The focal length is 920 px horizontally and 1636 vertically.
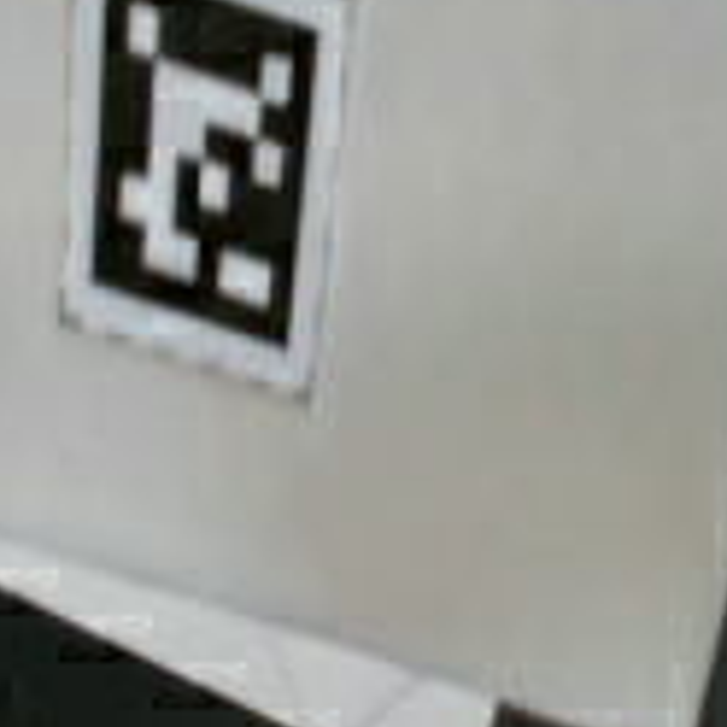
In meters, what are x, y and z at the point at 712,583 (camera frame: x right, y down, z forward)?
(0.039, 0.014, 0.101)

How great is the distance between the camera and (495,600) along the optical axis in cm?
10.2

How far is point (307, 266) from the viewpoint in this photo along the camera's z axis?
0.311 ft

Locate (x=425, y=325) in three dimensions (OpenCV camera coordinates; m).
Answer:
(0.006, -0.002, 0.096)

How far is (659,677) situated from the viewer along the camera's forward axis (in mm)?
104

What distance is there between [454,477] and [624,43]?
3.1 cm

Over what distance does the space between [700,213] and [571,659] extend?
32 mm

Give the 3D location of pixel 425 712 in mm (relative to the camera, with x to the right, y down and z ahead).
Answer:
(18, 57, 274)

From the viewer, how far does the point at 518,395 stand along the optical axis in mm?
97

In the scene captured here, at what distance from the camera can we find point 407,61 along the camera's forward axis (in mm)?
90

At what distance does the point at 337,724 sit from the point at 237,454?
0.182 m

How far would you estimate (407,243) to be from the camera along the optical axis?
94 mm

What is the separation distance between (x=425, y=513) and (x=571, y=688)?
0.82 inches

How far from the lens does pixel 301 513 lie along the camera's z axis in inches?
3.98

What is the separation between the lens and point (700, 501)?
0.325 feet

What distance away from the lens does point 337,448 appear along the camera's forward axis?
99mm
